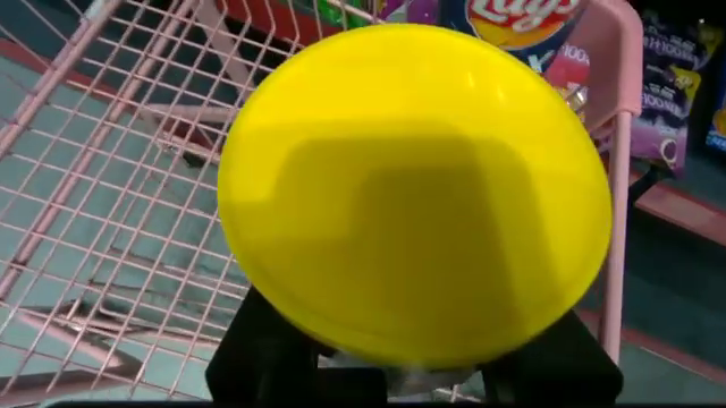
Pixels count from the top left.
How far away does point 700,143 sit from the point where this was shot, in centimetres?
Somewhere near 47.1 centimetres.
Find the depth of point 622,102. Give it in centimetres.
Looks like 19.4 centimetres.
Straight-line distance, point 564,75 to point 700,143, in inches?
That's roughly 8.1 inches.
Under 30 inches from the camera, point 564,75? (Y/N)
Y.
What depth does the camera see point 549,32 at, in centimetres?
It's roughly 16.1 centimetres from the lens.
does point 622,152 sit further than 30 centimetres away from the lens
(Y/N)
N.
